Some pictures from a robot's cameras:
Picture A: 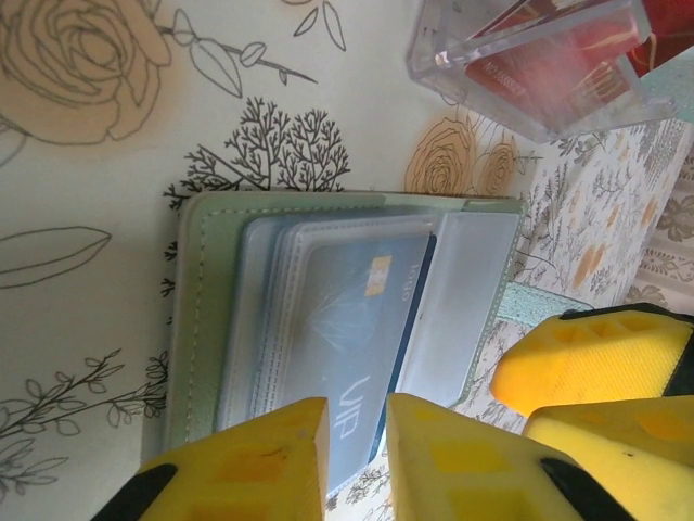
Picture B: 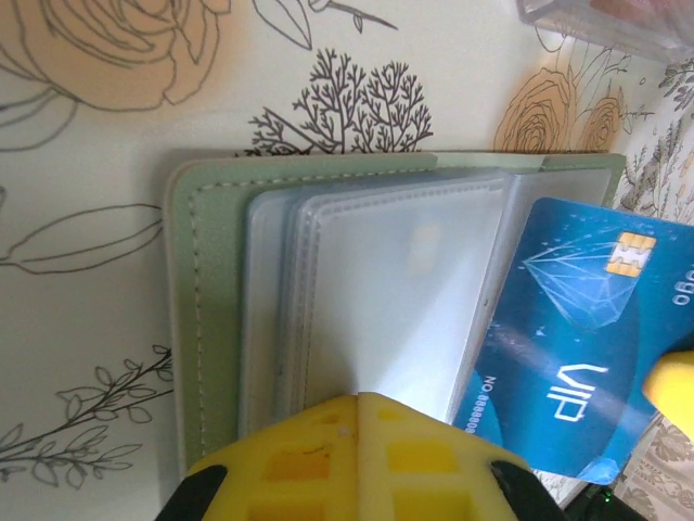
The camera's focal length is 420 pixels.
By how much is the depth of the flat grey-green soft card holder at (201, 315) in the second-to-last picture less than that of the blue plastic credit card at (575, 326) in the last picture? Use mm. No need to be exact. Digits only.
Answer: 32
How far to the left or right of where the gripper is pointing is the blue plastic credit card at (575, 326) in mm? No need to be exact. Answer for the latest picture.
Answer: right: 60
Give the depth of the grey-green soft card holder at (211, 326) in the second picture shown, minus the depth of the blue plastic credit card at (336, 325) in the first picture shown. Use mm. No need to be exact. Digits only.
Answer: -34
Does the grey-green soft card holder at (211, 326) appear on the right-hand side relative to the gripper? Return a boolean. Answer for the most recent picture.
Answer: False
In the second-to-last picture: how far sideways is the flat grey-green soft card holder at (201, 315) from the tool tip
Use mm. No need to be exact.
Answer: left: 32
